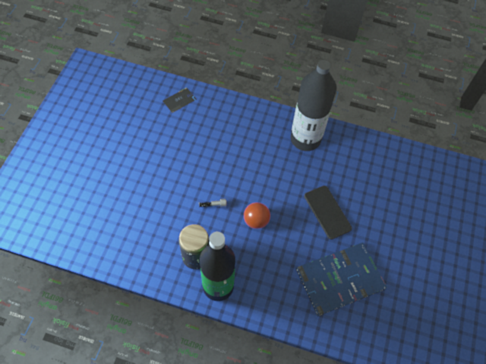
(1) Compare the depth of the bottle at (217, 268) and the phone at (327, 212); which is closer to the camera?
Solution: bottle
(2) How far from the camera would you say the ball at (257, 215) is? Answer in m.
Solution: 1.33
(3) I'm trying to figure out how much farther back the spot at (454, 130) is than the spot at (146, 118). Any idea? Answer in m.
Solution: 0.96
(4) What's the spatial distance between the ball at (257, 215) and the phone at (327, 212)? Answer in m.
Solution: 0.20
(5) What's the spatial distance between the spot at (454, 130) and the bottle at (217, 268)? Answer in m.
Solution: 1.78
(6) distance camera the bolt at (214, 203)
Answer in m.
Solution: 1.40
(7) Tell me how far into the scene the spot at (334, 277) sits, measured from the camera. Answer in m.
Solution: 1.32
